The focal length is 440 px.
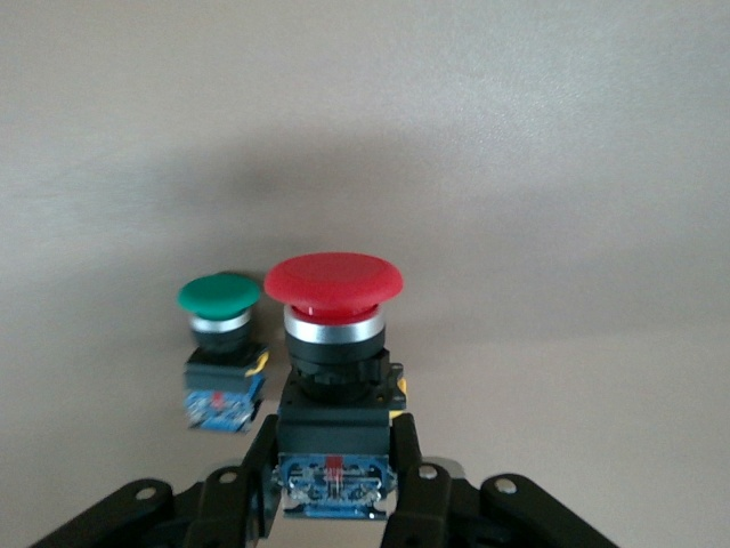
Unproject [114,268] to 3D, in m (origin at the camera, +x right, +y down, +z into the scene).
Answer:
(-0.141, -0.004, 0.244)

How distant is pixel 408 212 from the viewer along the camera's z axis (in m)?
0.224

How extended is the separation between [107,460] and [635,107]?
0.365 m

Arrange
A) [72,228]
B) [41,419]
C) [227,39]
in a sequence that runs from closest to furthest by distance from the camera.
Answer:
[227,39] → [72,228] → [41,419]

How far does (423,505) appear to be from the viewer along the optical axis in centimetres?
10.1

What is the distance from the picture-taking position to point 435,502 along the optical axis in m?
0.103

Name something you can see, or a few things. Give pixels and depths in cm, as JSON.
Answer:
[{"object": "red button", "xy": [332, 341], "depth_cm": 12.8}]

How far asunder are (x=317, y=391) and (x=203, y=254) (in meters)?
0.137

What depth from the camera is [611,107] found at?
0.203 m

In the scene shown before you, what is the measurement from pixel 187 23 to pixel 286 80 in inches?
2.05

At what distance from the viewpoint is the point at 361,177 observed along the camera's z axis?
0.220 m

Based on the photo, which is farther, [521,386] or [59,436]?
[59,436]

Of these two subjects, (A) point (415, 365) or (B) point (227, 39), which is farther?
(A) point (415, 365)

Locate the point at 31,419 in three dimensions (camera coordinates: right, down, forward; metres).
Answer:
(-0.216, 0.092, 0.280)

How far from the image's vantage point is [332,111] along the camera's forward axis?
0.212 meters

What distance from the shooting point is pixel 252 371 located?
22.9 centimetres

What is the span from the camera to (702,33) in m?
0.192

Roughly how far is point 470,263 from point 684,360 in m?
0.132
